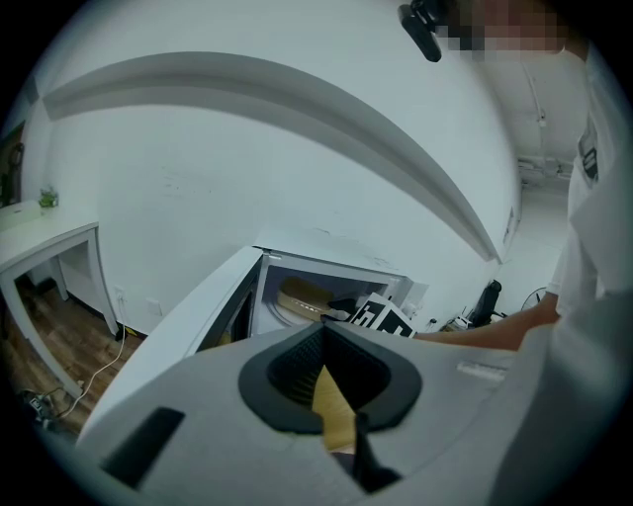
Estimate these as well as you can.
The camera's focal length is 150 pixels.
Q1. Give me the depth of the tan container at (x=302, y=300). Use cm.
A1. approximately 38.8 centimeters

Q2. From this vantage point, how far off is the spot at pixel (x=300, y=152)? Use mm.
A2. approximately 532 millimeters

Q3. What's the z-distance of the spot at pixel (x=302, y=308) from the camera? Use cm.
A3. approximately 38.4 centimeters

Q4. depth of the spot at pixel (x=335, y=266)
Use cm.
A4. approximately 28.3 centimeters

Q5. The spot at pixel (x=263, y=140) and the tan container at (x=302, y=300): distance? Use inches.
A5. approximately 23.5 inches

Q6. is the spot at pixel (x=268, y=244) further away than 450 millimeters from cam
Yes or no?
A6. no

